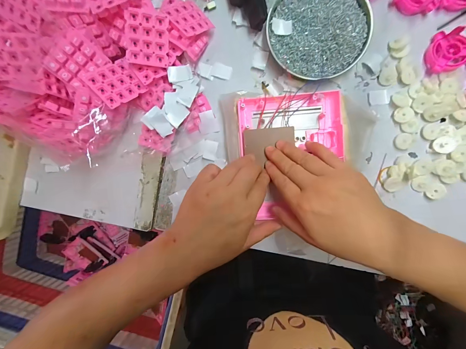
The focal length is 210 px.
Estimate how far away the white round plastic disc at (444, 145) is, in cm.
29.7
